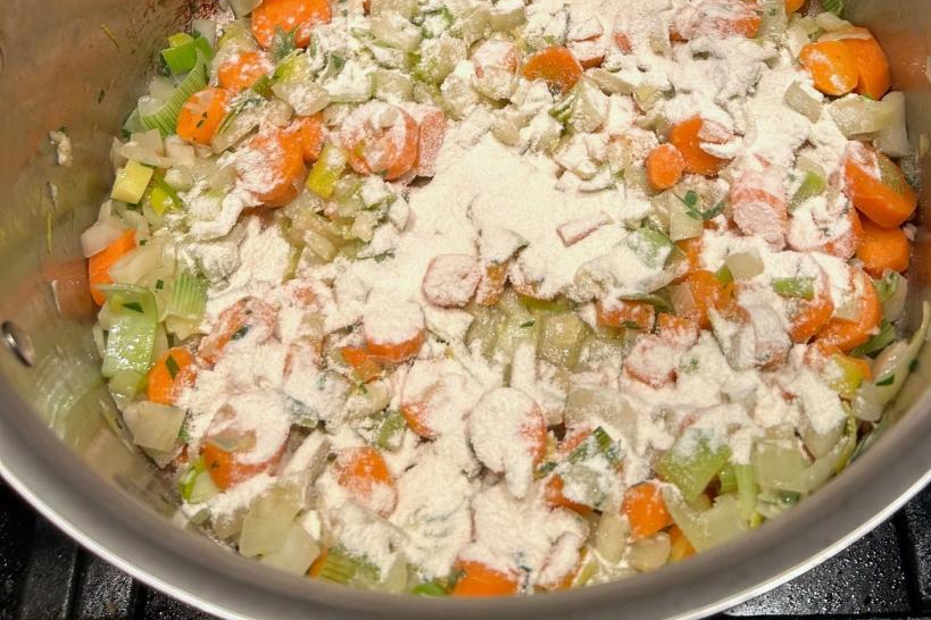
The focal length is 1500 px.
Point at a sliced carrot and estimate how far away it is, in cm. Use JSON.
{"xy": [878, 186], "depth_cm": 46.8}
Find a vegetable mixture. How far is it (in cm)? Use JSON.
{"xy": [504, 239], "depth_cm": 45.7}
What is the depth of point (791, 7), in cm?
51.8
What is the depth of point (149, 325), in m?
0.450
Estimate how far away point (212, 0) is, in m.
0.526
